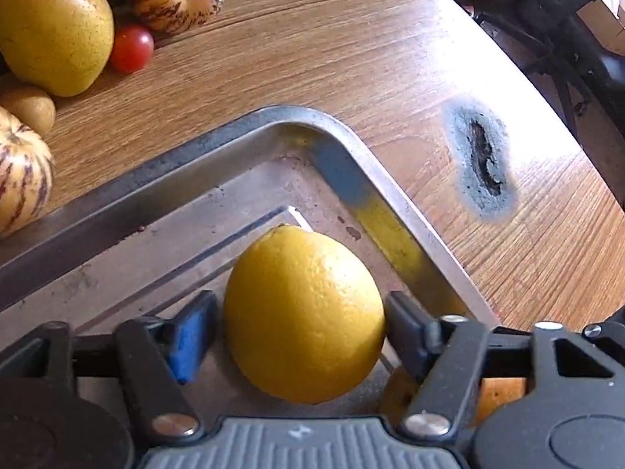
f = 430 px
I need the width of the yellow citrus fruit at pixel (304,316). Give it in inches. 2.0
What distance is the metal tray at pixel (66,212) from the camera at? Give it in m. 0.151
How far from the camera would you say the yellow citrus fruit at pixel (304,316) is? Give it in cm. 11.8
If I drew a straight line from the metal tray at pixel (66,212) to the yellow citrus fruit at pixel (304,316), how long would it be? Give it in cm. 10.2
